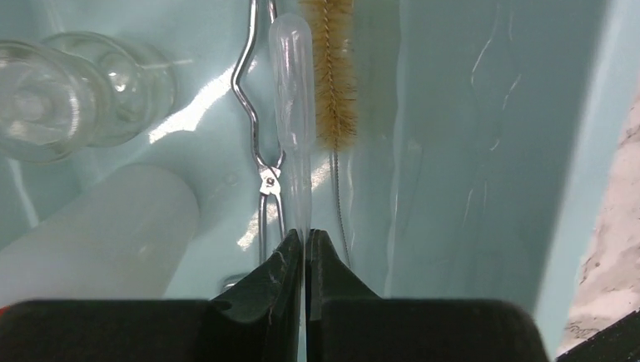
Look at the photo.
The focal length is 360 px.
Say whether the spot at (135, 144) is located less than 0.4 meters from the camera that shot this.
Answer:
yep
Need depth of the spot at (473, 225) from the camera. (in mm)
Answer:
251 millimeters
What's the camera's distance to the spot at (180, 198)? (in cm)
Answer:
21 centimeters
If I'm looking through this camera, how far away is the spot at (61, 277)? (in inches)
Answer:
5 inches
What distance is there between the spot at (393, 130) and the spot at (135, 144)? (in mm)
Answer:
153 millimeters
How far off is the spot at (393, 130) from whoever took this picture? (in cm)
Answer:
22 centimeters
